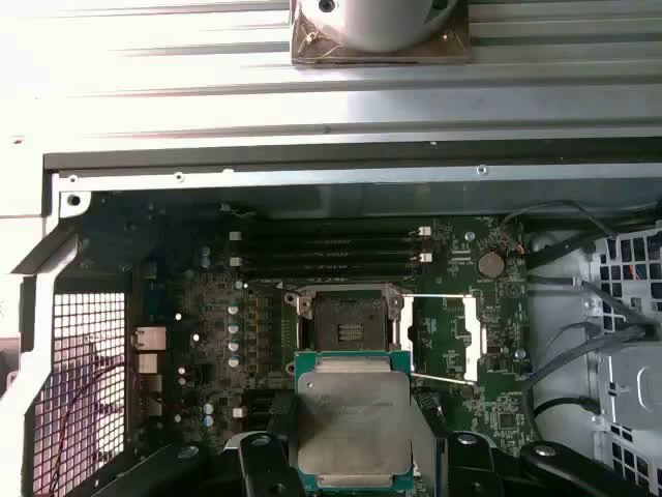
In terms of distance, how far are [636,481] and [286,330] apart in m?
0.281

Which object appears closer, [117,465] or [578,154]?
[578,154]

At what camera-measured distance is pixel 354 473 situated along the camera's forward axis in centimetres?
15.4

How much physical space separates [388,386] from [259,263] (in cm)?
19.6

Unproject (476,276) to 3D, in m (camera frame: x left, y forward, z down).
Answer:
(-0.118, 0.329, 0.019)

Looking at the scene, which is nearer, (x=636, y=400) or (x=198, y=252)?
(x=636, y=400)

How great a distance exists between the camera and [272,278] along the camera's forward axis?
0.332m

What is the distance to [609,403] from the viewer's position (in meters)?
0.243

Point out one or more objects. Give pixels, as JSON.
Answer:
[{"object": "large square window", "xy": [444, 337]}]

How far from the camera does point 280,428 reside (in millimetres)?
130

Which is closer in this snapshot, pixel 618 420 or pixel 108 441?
pixel 618 420

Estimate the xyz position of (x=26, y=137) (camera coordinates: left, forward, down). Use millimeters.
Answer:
(146, 196, -56)

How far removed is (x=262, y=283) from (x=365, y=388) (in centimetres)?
18.9

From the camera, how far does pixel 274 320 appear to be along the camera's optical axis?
1.078 feet

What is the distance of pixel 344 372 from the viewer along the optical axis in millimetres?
161

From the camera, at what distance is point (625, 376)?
0.241 m

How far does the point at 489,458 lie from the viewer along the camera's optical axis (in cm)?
10.4

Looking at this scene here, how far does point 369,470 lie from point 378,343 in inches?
6.75
